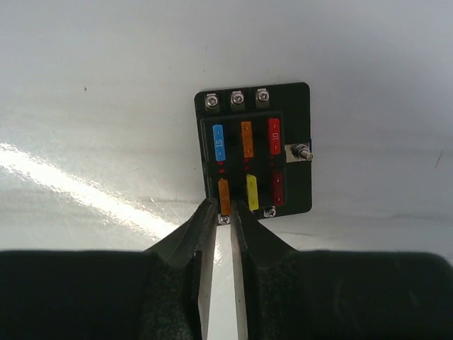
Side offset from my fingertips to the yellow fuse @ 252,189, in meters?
right 0.019 m
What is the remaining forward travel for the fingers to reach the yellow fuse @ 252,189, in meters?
0.013 m
